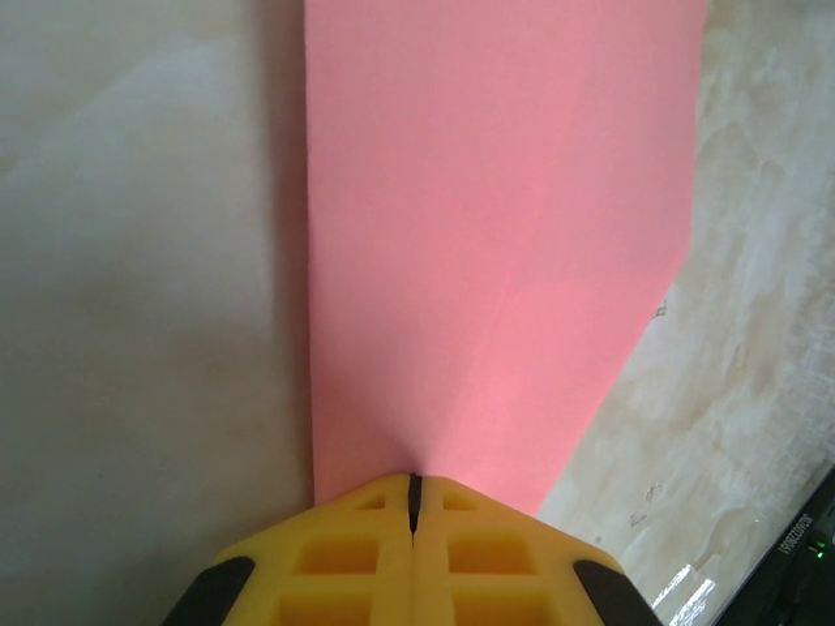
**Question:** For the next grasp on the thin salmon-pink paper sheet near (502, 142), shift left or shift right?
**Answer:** Right.

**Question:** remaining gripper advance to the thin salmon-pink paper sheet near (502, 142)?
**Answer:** 19 mm.

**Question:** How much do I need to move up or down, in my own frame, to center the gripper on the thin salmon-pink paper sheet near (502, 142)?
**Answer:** Up: 61 mm.

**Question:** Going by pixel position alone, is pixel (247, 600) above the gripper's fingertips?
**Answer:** No.

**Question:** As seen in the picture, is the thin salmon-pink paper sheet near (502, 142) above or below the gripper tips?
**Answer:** Above.

